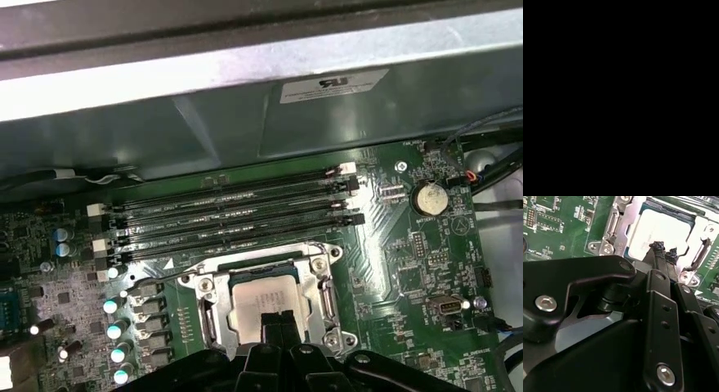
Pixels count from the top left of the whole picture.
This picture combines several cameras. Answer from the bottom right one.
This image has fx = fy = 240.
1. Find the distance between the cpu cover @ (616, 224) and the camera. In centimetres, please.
17.9 centimetres from the camera.
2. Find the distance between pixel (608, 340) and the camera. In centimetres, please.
7.6 centimetres from the camera.
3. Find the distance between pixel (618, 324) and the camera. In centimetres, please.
8.5 centimetres from the camera.
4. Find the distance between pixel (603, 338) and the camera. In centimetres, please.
7.6 centimetres from the camera.
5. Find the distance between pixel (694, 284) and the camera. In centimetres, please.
20.7 centimetres from the camera.
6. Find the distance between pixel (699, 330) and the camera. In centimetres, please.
9.0 centimetres from the camera.
